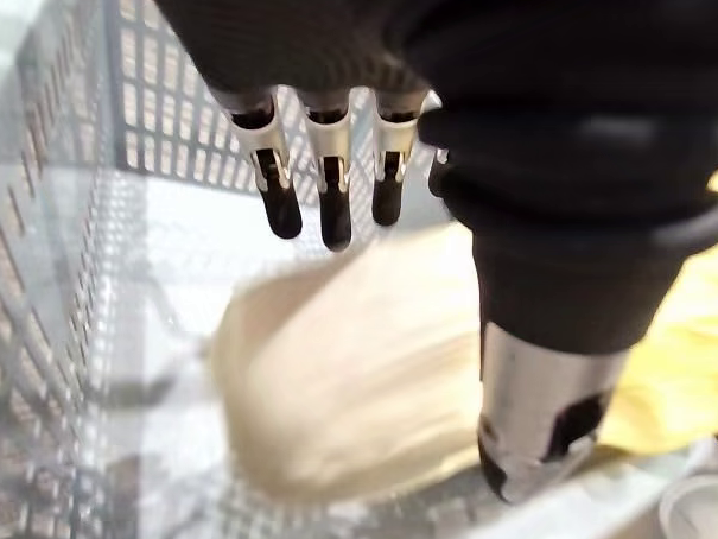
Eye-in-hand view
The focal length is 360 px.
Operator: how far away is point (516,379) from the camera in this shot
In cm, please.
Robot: 7.2 cm
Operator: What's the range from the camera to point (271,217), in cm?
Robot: 15.8 cm
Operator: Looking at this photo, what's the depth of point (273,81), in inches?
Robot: 3.4 in
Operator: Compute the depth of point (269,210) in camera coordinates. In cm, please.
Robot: 15.6 cm
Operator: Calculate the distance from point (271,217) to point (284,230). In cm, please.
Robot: 0.8 cm
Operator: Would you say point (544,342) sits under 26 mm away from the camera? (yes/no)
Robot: No
